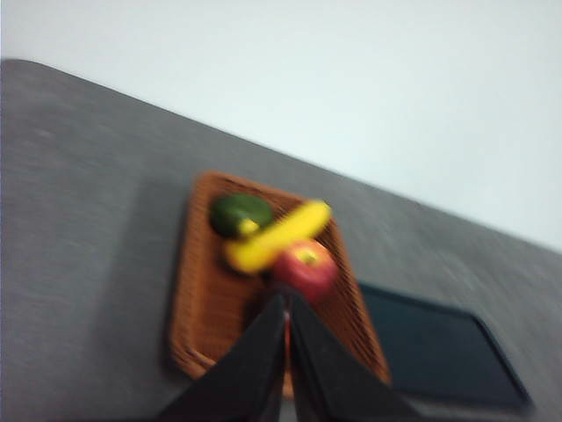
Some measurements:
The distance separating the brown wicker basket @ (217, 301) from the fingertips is 0.308 meters.
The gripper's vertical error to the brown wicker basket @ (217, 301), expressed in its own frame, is 0.161 meters down.
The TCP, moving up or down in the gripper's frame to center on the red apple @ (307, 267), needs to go 0.129 meters down.
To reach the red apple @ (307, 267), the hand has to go right.
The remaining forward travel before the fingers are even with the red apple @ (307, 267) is 0.264 meters.
